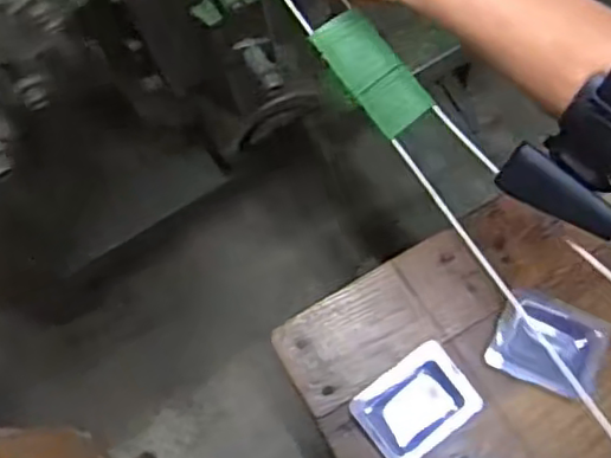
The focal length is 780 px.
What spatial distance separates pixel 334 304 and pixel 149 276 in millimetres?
526

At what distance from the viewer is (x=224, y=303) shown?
1153 millimetres

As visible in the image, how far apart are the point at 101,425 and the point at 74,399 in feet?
0.171

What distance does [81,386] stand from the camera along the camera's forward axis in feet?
3.547

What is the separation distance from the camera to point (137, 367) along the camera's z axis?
1107 mm

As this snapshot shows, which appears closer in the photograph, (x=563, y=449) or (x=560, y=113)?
(x=560, y=113)

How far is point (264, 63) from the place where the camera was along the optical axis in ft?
2.256

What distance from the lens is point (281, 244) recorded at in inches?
45.91

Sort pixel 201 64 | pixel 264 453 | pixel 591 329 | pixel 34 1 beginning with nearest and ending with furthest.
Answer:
pixel 34 1 → pixel 591 329 → pixel 201 64 → pixel 264 453

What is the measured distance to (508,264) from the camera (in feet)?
2.167

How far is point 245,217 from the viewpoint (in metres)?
1.155

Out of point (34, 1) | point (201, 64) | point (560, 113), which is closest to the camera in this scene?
point (560, 113)

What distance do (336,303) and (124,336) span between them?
54.0 cm

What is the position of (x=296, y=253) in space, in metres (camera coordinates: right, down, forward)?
(-0.012, 0.038, 1.169)

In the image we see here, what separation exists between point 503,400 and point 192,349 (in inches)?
24.23

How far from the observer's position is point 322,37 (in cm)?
47.1

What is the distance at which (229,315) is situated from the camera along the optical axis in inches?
45.46

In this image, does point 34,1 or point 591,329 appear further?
point 591,329

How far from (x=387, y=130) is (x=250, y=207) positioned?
27.75 inches

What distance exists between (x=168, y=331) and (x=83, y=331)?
0.114 metres

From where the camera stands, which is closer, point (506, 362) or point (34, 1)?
point (34, 1)

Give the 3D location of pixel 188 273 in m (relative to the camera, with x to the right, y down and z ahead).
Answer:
(-0.166, 0.066, 1.136)

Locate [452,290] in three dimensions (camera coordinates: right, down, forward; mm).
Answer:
(124, 52, 641)
